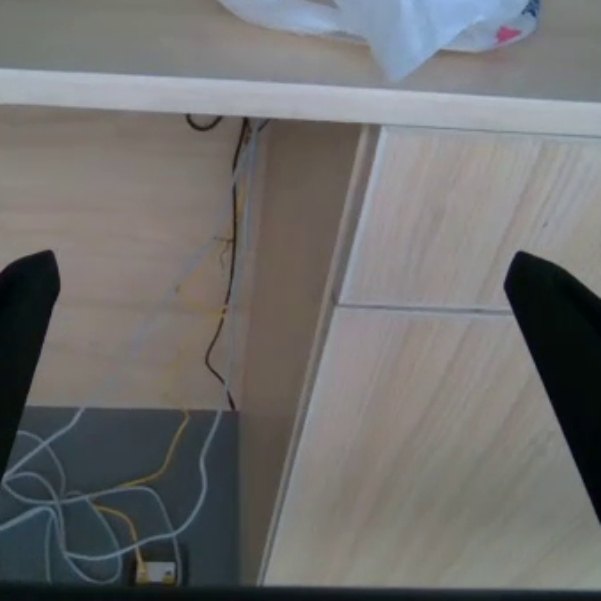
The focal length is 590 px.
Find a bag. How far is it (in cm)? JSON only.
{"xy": [415, 7], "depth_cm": 26.0}
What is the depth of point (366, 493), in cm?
56.4
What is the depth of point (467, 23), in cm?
26.1
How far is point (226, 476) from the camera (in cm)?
115.8
